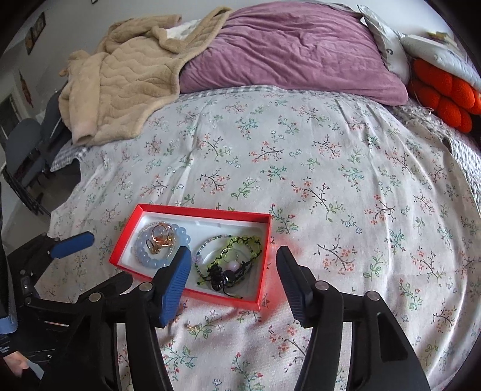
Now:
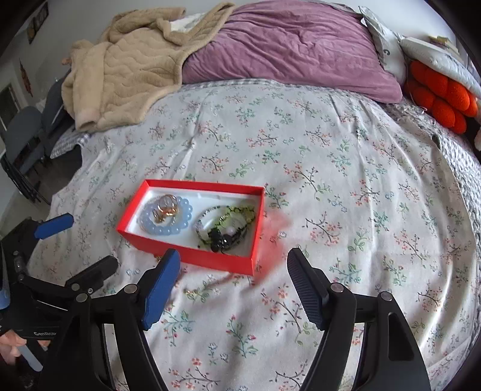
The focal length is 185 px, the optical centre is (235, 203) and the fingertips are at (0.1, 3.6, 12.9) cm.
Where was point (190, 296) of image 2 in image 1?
[192, 332]
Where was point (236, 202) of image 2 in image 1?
[239, 230]
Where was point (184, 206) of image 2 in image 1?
[181, 235]
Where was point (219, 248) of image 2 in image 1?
[221, 287]
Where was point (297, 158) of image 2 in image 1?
[306, 173]
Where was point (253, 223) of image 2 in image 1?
[259, 258]
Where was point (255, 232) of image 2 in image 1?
[262, 264]
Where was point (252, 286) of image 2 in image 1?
[259, 323]
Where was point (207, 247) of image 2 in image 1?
[208, 284]
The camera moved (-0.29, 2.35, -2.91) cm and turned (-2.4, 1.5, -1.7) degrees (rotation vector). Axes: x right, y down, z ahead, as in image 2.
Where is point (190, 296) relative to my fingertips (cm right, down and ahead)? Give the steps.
Same point in image 1: (192, 332)
Lens distortion: too large to triangulate
Depth ≈ 20.5 cm
Right of the camera ≈ -5.6 cm
Down from the camera ≈ 11.6 cm
Offset = (right, down, depth) - fingertips = (-5.6, 11.6, 20.5) - (0.1, 3.6, 12.9) = (-5.7, 8.0, 7.6) cm
Would the fingertips close on that exact spot? no
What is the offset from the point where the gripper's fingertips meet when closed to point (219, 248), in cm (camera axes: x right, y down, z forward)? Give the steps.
Same point in image 1: (221, 287)
Lens distortion: too large to triangulate
Depth ≈ 19.0 cm
Right of the camera = (x - centre x) * depth / focal length = (219 - 235) * 19.0 / 185 = -1.6 cm
Down from the camera = (y - centre y) * depth / focal length = (248 - 203) * 19.0 / 185 = 4.6 cm
Offset = (right, down, depth) - fingertips = (-1.6, 4.6, 19.0) - (0.1, 3.6, 12.9) = (-1.7, 1.0, 6.1) cm
Would the fingertips close on that exact spot? no
